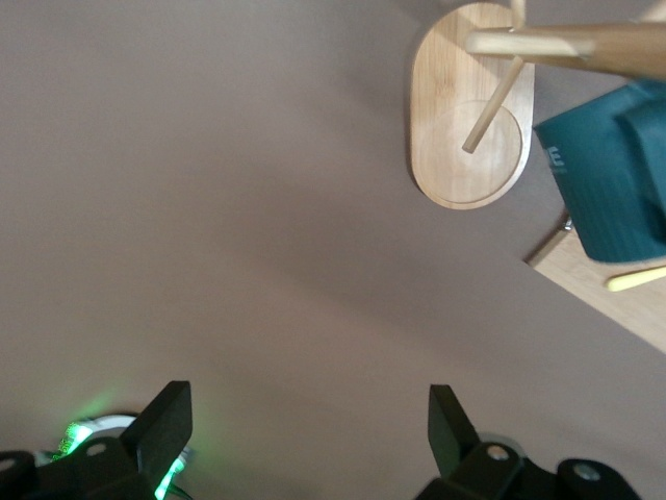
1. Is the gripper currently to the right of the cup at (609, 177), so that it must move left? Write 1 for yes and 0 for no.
0
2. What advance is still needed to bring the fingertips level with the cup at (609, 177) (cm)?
6.3 centimetres
